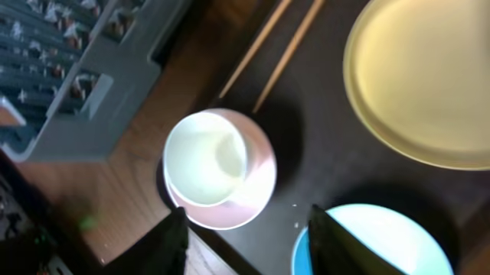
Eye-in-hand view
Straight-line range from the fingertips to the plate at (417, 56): 24.0 centimetres.
